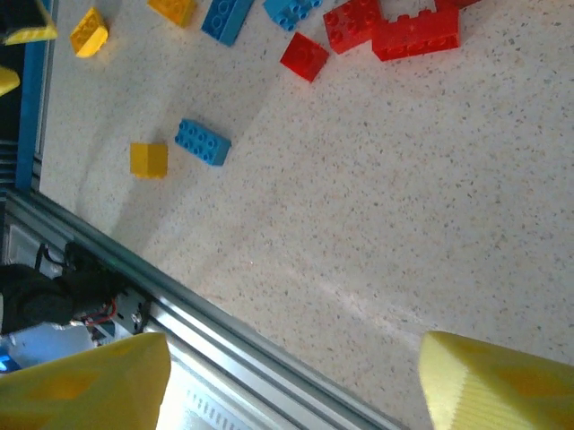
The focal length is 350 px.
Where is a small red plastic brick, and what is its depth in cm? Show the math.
Location: (306, 57)
Endpoints: (288, 46), (320, 67)
Size in pixels = √((320 - 288)² + (67 - 46)²) = 38 px
Actual size ≈ 3.6 cm
Depth = focal length × actual size / size in pixels = 350 × 3.6 / 38 = 33.2 cm
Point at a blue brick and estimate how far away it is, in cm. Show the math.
Location: (198, 139)
Endpoints: (194, 155), (209, 129)
Size in pixels = √((209 - 194)² + (155 - 129)²) = 30 px
Actual size ≈ 3.4 cm
Depth = focal length × actual size / size in pixels = 350 × 3.4 / 30 = 39.7 cm
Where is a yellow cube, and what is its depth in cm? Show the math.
Location: (88, 36)
Endpoints: (77, 25), (103, 45)
Size in pixels = √((103 - 77)² + (45 - 25)²) = 33 px
Actual size ≈ 4.2 cm
Depth = focal length × actual size / size in pixels = 350 × 4.2 / 33 = 44.5 cm
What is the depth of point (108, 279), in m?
0.511
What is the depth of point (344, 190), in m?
0.339
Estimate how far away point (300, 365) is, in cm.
38.5
